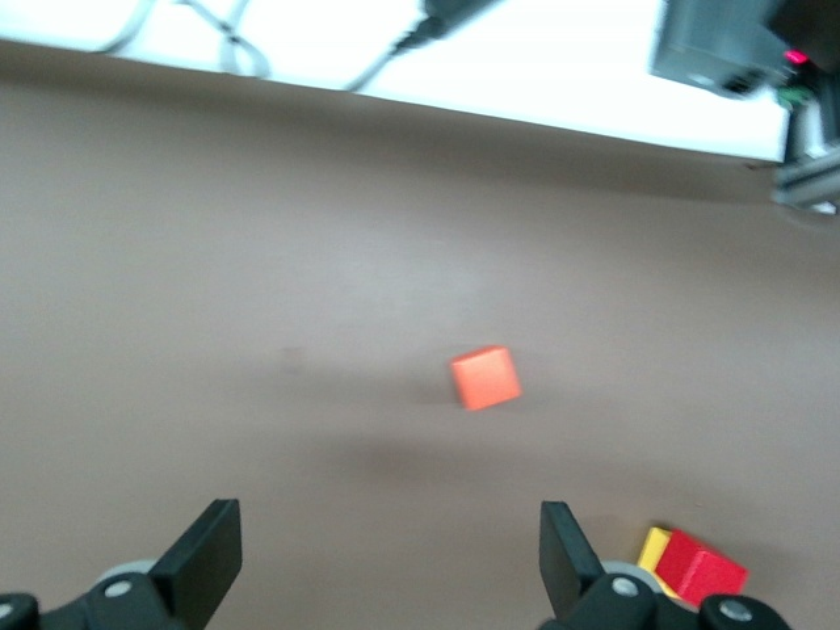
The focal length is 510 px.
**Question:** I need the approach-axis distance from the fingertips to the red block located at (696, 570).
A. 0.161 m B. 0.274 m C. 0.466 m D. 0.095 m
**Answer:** B

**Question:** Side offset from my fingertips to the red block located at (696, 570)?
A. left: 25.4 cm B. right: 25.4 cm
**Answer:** B

